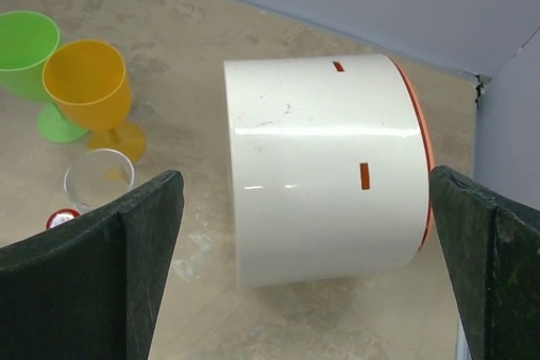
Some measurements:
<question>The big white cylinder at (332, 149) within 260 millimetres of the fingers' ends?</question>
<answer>yes</answer>
